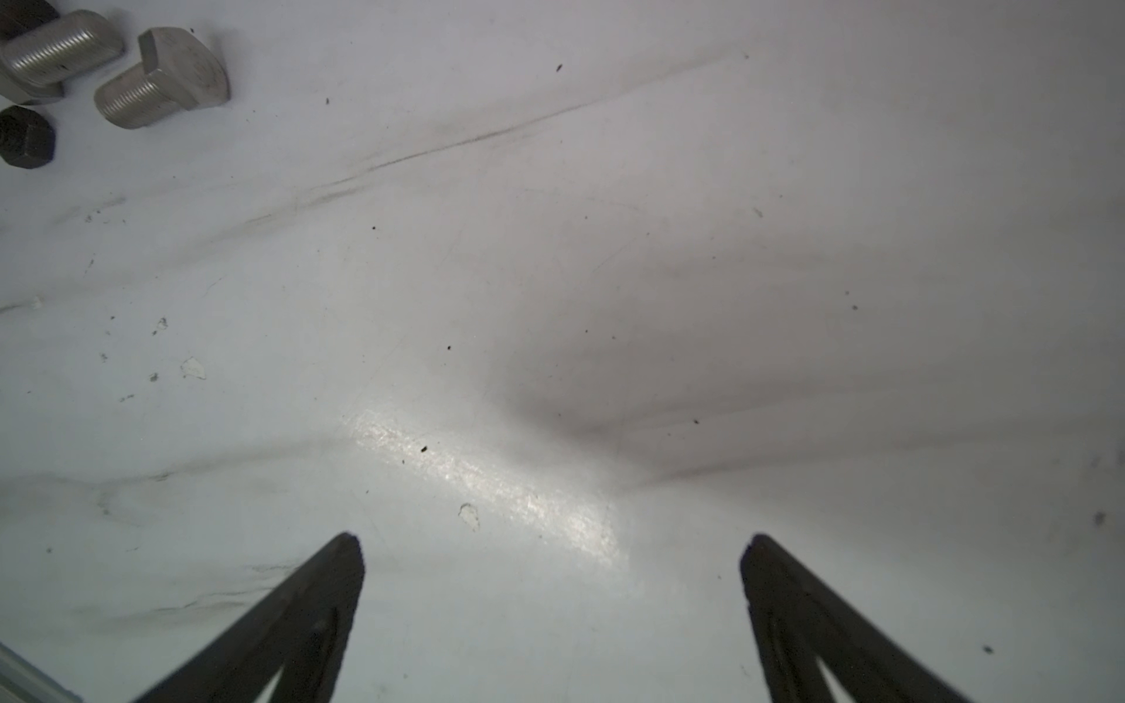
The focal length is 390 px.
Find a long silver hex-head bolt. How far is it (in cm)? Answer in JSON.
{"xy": [177, 79], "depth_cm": 14.2}
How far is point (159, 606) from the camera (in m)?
0.185
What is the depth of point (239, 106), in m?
0.160
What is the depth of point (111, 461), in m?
0.184
